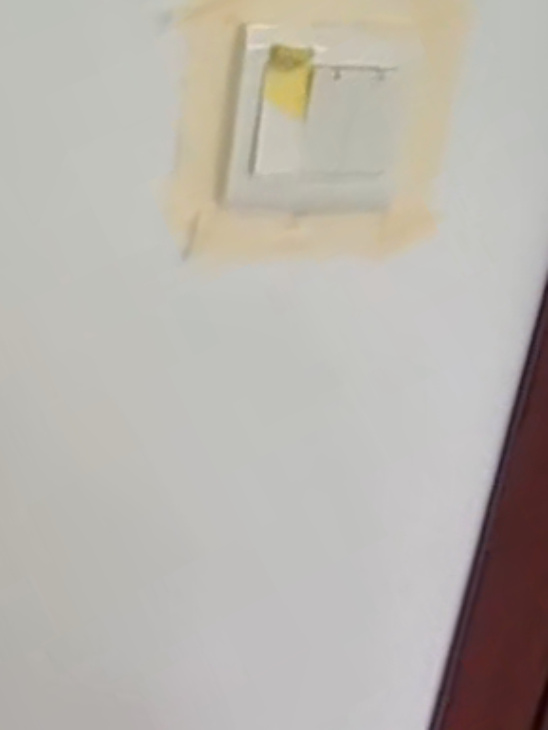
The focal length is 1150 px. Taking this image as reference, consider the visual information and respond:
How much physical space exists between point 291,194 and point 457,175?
86 millimetres

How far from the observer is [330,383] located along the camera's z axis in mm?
649

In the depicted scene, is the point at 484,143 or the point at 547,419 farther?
the point at 547,419

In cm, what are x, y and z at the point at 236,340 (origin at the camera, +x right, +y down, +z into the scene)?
(-2.1, -1.4, 63.2)

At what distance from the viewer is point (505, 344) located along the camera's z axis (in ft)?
2.079

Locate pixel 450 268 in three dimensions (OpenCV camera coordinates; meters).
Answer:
(0.090, -0.050, 0.598)

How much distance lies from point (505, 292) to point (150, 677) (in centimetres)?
32.8

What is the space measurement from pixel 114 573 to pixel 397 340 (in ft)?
0.713

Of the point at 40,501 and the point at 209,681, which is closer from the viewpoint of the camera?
the point at 40,501

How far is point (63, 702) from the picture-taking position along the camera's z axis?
73.9cm

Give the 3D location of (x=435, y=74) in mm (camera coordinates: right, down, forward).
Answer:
(76, -136, 535)

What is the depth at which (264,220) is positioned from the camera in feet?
1.798

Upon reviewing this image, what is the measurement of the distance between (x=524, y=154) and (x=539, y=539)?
0.952 feet

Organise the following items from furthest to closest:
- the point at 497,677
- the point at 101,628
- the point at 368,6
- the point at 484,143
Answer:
the point at 497,677, the point at 101,628, the point at 484,143, the point at 368,6

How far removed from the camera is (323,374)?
64.4cm

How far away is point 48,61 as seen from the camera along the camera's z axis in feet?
1.741

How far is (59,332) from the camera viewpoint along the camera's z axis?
0.615 m

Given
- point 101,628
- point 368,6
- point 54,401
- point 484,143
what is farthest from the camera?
point 101,628

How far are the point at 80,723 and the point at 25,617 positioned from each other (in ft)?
0.352

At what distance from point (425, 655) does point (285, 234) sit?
0.335 meters

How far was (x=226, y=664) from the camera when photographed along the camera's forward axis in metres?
0.748

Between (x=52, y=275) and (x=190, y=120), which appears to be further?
(x=52, y=275)

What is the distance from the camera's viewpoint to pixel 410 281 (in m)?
0.604
